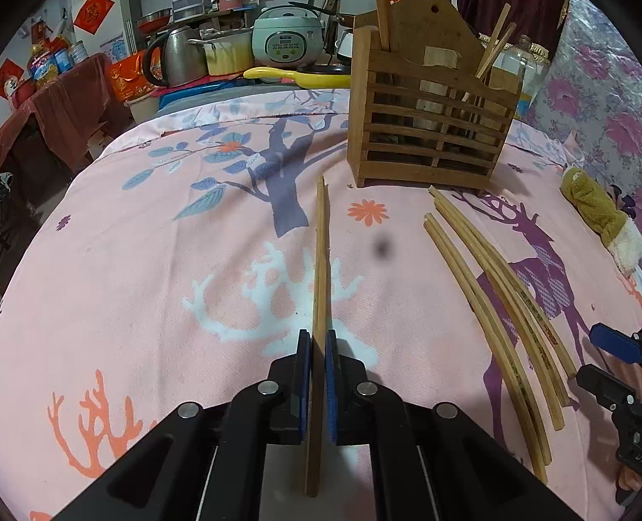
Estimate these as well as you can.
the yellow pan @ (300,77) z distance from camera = 44.7 centimeters.
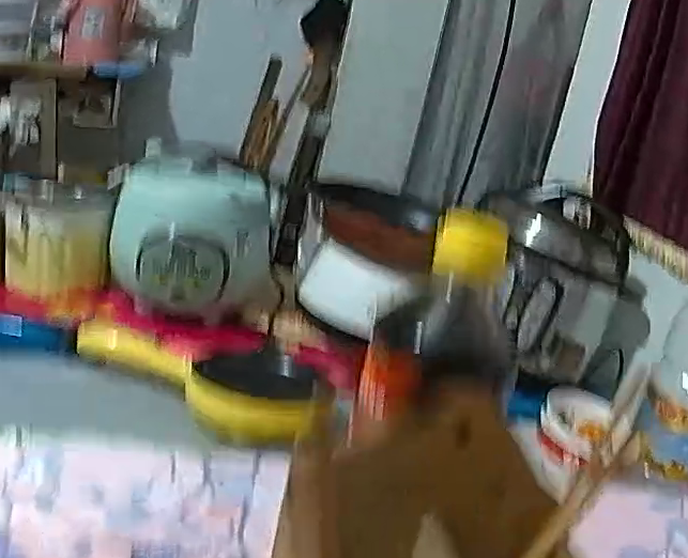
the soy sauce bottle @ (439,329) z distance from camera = 30.1 centimeters.
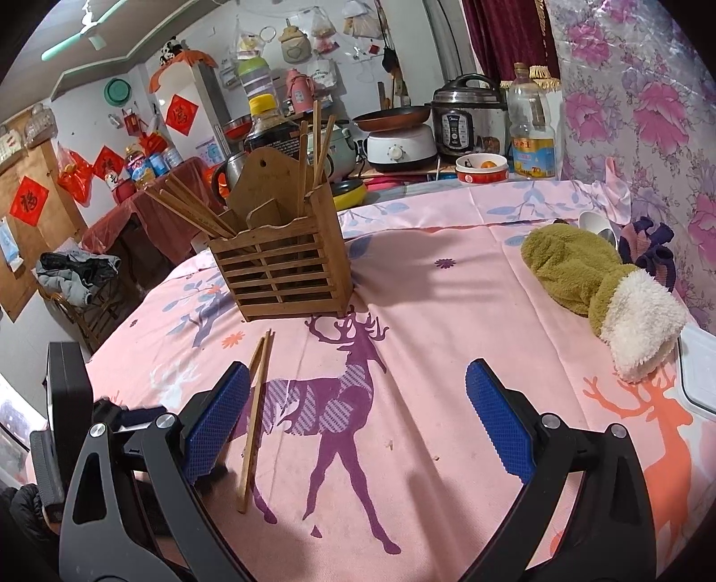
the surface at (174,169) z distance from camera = 152.7 centimeters.
